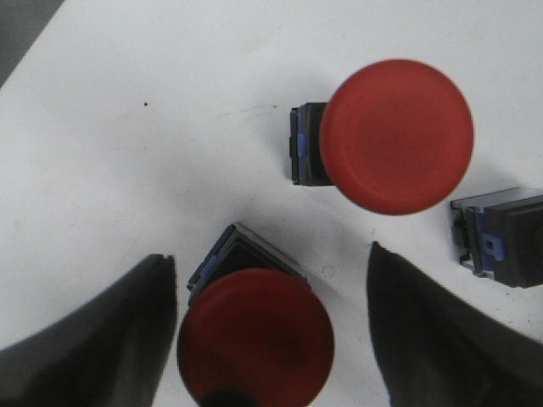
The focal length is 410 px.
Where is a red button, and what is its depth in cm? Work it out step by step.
Location: (255, 335)
Endpoints: (179, 337), (333, 337)
Size in the image = 333 − 179 = 154 px
Physical size ≈ 3.8 cm
Distance = focal length × physical size ÷ size in the image = 410 × 3.8 ÷ 154 = 10.1 cm
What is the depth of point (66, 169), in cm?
16.7
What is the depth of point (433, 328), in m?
0.09
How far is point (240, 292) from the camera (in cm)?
10.0
